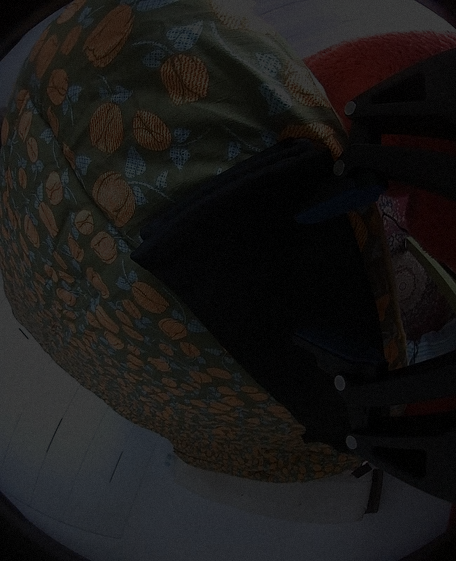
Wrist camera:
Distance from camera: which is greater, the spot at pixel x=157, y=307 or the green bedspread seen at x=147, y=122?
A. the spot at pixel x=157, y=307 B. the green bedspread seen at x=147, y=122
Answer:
A
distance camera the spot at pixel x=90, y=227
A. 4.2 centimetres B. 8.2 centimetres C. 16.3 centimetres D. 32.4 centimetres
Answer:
C
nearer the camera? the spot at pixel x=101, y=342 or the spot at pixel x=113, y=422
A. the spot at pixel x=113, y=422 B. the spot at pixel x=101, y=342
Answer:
B
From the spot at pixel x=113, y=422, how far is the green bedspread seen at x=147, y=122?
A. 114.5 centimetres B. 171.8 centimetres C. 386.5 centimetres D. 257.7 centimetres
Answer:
D
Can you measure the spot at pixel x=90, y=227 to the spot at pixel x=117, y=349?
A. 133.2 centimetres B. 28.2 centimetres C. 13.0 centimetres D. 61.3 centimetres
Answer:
B
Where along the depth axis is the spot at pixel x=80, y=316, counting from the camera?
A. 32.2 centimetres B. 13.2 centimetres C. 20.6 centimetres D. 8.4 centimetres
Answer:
A
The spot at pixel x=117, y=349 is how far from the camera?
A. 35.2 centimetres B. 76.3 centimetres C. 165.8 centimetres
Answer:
A
